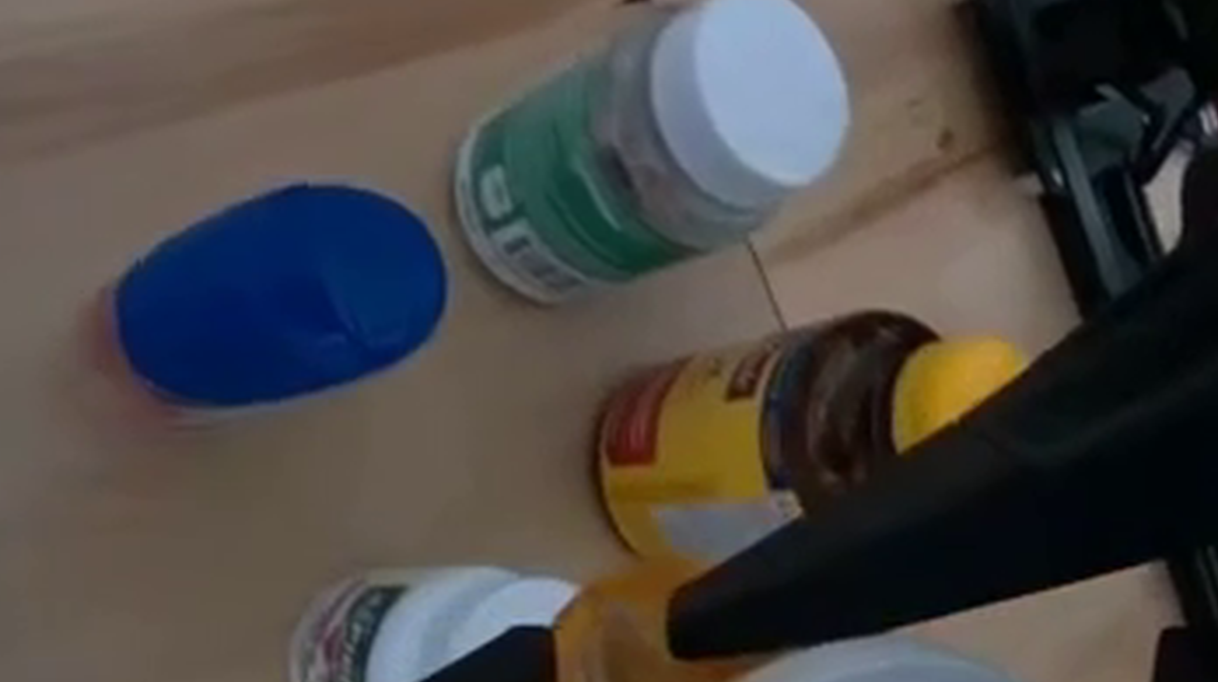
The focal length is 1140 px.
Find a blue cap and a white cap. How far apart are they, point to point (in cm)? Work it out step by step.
Blue cap: pixel (278, 302), depth ≈ 21.3 cm
White cap: pixel (750, 89), depth ≈ 26.3 cm
Difference in the image plane ≈ 10.6 cm
Depth difference = 26.3 - 21.3 = 5.0 cm
Distance = sqrt(difference in the image plane^2 + depth difference^2) = sqrt(10.6^2 + 5.0^2) = 11.7 cm
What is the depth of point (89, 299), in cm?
27.4
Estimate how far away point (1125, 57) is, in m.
0.561
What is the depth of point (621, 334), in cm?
37.4
